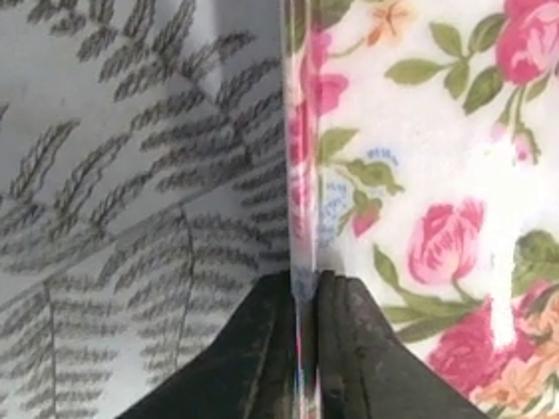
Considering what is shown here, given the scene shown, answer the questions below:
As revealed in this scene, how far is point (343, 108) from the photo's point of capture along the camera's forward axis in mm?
133

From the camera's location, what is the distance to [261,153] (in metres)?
0.14

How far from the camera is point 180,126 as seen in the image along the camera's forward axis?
0.13 meters

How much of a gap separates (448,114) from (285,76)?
3.0 cm

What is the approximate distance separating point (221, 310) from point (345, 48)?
43mm

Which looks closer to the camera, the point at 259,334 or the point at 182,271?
the point at 259,334

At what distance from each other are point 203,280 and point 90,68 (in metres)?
0.04

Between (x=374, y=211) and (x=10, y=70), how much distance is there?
0.209 ft

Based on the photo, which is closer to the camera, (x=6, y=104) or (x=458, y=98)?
(x=6, y=104)

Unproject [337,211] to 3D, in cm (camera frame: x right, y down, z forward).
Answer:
(1.0, 0.0, 14.4)

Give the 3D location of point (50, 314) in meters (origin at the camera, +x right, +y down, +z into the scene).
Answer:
(-0.037, 0.017, 0.140)

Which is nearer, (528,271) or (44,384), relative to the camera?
(44,384)

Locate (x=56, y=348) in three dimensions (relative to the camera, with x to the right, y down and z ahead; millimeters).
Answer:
(-37, 23, 144)

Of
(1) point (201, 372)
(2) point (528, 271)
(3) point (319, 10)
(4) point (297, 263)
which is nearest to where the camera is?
(1) point (201, 372)

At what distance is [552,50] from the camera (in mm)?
140

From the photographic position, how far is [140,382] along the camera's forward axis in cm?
9.4

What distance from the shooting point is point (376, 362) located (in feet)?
0.34

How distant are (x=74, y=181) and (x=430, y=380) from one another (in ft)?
0.20

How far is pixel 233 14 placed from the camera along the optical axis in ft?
0.40

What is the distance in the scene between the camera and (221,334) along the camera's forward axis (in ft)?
0.36

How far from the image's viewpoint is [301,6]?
120 mm

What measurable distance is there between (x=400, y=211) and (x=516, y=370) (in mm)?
61

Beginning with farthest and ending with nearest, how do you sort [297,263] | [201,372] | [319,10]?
[297,263] → [319,10] → [201,372]
